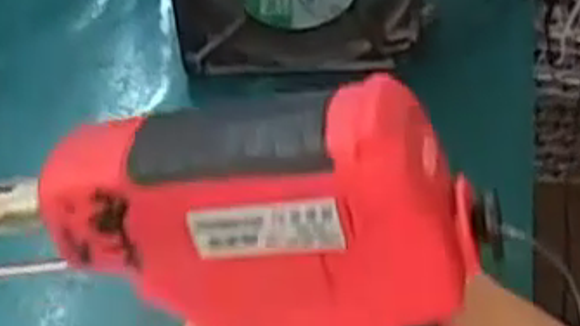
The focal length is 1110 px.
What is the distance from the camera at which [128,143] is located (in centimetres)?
24.0

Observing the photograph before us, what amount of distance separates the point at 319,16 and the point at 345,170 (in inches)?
12.50

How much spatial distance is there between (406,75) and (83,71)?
0.168 meters

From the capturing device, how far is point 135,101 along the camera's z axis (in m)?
0.560

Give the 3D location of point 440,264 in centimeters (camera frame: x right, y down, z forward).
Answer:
(3.1, 2.1, 23.2)

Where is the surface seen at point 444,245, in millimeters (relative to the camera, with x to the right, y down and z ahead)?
(32, 17, 231)

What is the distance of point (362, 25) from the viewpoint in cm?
54.6

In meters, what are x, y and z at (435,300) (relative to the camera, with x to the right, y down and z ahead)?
(0.031, 0.029, 0.237)

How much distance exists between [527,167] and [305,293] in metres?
0.399

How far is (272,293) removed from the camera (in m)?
0.242

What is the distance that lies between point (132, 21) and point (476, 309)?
372 mm

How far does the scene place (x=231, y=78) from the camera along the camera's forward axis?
1.826 ft

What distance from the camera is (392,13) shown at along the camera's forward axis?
542mm

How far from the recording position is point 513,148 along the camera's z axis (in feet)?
2.016

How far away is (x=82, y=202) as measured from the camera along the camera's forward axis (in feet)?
0.778

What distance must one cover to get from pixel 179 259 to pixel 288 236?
26mm

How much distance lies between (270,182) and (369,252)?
0.025 meters

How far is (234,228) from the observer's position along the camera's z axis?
234 mm
